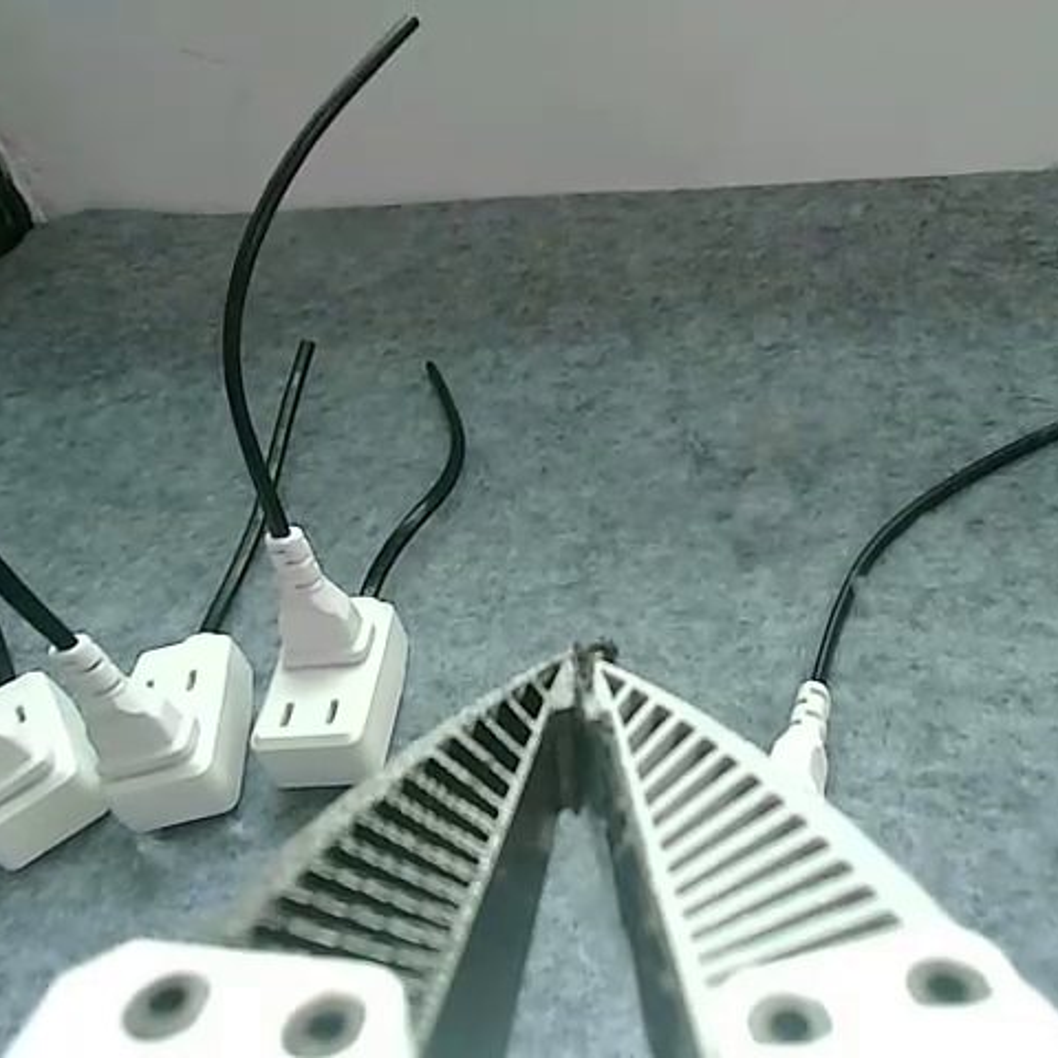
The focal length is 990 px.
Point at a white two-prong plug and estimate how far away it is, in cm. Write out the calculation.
Pixel: (327, 717)
Edge pixels: (280, 657), (403, 667)
Span in pixels = sqrt((403 - 280)^2 + (667 - 657)^2) = 123 px
Real span ≈ 3.2 cm
Distance = focal length * real span / span in pixels = 990 * 3.2 / 123 = 25.8 cm
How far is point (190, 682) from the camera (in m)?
0.265
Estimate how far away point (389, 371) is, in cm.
38.6
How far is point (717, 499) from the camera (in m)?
0.304
